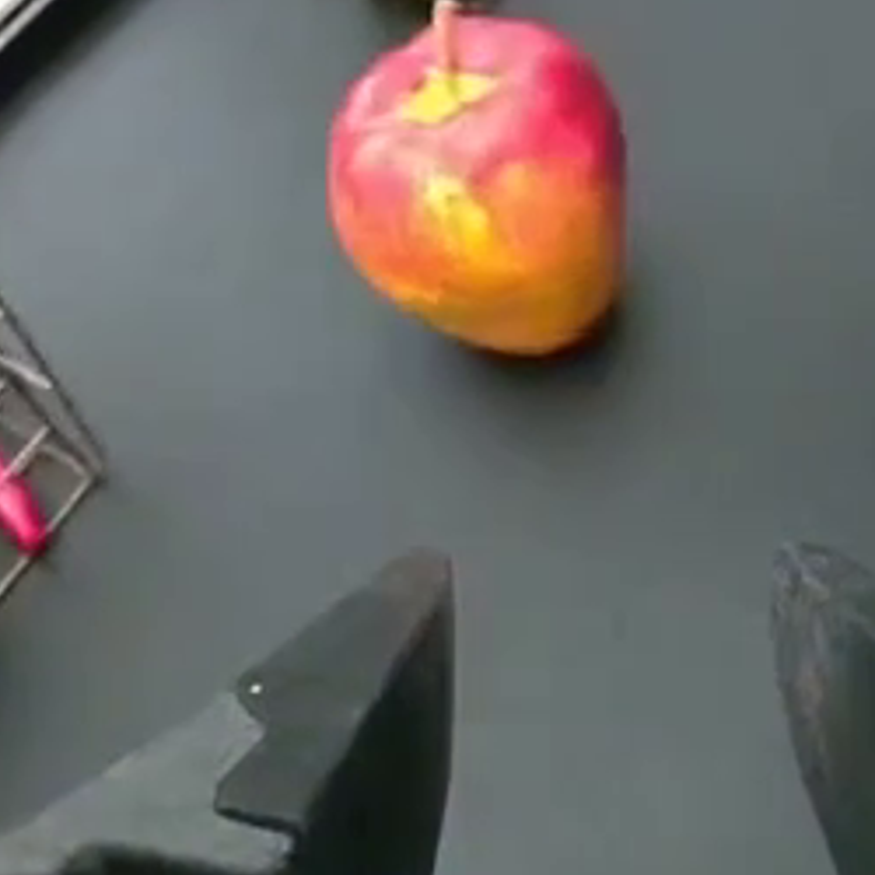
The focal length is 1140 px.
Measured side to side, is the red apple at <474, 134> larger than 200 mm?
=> no
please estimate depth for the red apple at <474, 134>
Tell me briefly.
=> Estimated at 264 mm.
